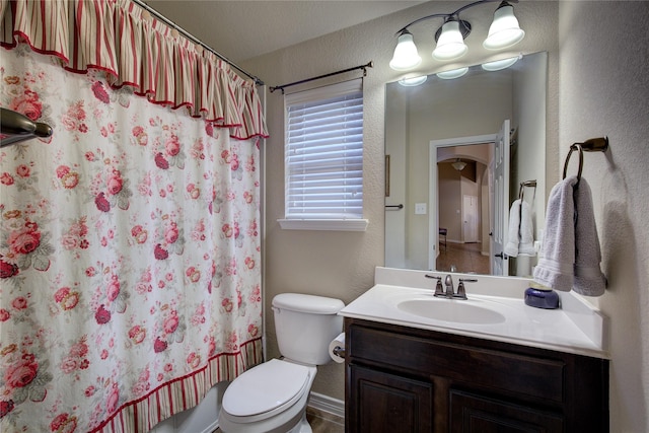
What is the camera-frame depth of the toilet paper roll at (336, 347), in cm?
137.6
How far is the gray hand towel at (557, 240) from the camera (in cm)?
83.9
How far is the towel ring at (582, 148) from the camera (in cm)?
83.9
